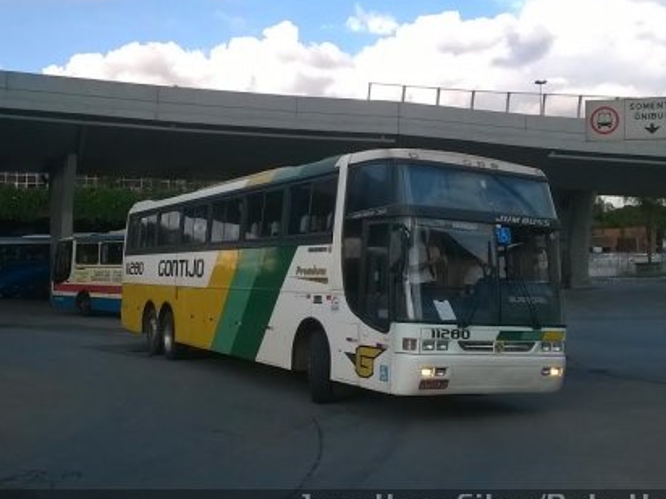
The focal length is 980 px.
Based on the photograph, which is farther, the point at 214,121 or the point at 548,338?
the point at 214,121

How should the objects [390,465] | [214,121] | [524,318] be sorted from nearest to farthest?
[390,465]
[524,318]
[214,121]

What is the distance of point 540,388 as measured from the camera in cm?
1228

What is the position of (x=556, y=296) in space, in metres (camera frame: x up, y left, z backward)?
(-0.60, -2.86, -12.54)

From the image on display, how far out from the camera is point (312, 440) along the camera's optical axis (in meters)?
10.8

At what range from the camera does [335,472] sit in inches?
359

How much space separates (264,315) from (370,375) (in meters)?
3.59

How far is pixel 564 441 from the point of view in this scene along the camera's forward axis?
10.8 metres

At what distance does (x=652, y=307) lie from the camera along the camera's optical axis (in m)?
39.3

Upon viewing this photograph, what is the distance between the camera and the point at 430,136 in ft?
126

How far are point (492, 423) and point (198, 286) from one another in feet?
25.0

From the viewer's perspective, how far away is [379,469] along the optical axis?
9271mm

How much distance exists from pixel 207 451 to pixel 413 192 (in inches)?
160

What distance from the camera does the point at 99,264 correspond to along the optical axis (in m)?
33.6

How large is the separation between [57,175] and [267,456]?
36.2m

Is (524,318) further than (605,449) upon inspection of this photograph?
Yes

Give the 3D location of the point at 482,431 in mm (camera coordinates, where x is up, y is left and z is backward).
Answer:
(-2110, -1728, -11342)

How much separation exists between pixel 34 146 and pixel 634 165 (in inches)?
1079

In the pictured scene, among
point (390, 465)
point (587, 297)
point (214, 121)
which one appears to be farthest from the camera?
point (587, 297)

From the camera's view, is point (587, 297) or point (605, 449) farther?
point (587, 297)

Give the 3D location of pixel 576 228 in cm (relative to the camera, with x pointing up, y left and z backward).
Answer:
(120, -1393, -5608)

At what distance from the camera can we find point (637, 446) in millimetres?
10514

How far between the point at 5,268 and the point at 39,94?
46.3ft
